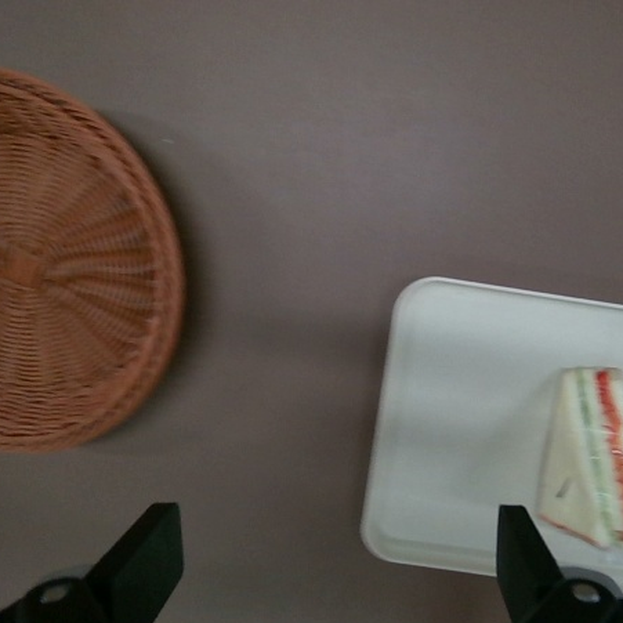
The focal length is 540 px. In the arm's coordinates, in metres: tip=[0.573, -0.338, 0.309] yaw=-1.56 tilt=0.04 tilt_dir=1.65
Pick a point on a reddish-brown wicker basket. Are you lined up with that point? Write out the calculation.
Reddish-brown wicker basket: at (36, 264)
Spot straight below the gripper: (379, 340)
Gap right in the picture ≈ -0.285 m
Gap up in the picture ≈ 0.068 m
Picture right, in the arm's axes = (cos(yaw), sin(yaw)) = (cos(-1.56), sin(-1.56)) = (0.011, -1.000)
Picture up, in the arm's axes = (-sin(yaw), cos(yaw)) = (1.000, 0.011)
Move = gap right × picture right + gap up × picture up = -0.285 × (0.011, -1.000) + 0.068 × (1.000, 0.011) = (0.065, 0.286) m
New position = tip + move = (0.573, -0.338) + (0.065, 0.286) = (0.638, -0.052) m
Distance to move = √(0.065² + 0.286²) = 0.293 m
Lined up (within 0.02 m)? 0.293 ≥ 0.02, so no
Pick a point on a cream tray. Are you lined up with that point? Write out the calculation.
Cream tray: at (463, 413)
Spot straight below the gripper: (379, 340)
Gap right in the picture ≈ 0.072 m
Gap up in the picture ≈ -0.066 m
Picture right, in the arm's axes = (cos(yaw), sin(yaw)) = (cos(-1.56), sin(-1.56)) = (0.011, -1.000)
Picture up, in the arm's axes = (-sin(yaw), cos(yaw)) = (1.000, 0.011)
Move = gap right × picture right + gap up × picture up = 0.072 × (0.011, -1.000) + (-0.066) × (1.000, 0.011) = (-0.065, -0.073) m
New position = tip + move = (0.573, -0.338) + (-0.065, -0.073) = (0.508, -0.411) m
Distance to move = √((-0.065)² + (-0.073)²) = 0.098 m
Lined up (within 0.02 m)? 0.098 ≥ 0.02, so no
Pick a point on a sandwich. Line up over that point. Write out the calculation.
Sandwich: at (600, 456)
Spot straight below the gripper: (379, 340)
Gap right in the picture ≈ 0.172 m
Gap up in the picture ≈ -0.082 m
Picture right, in the arm's axes = (cos(yaw), sin(yaw)) = (cos(-1.56), sin(-1.56)) = (0.011, -1.000)
Picture up, in the arm's axes = (-sin(yaw), cos(yaw)) = (1.000, 0.011)
Move = gap right × picture right + gap up × picture up = 0.172 × (0.011, -1.000) + (-0.082) × (1.000, 0.011) = (-0.080, -0.173) m
New position = tip + move = (0.573, -0.338) + (-0.080, -0.173) = (0.493, -0.511) m
Distance to move = √((-0.080)² + (-0.173)²) = 0.191 m
Lined up already (within 0.02 m)? 0.191 ≥ 0.02, so no
